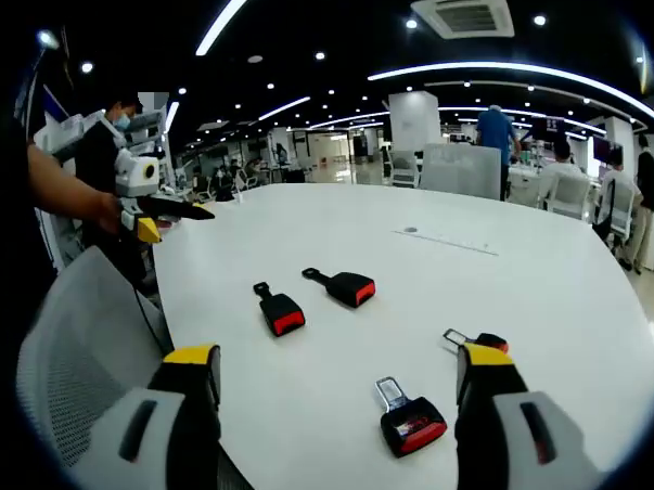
The distance between the camera and point [466, 132] comes out to four thousand four hundred eleven millimetres.
The distance between the camera and point [247, 414] comes out to one hundred eighty-two millimetres.
The distance between the camera and point [228, 219] comes out to eight hundred ninety-two millimetres.
The distance between the camera and point [396, 415] comes out to one hundred fifty-five millimetres.
The distance between the camera and point [273, 85] comes out to three thousand nine hundred sixty millimetres.
The distance between the camera and point [298, 119] comes out to five thousand nine hundred four millimetres.
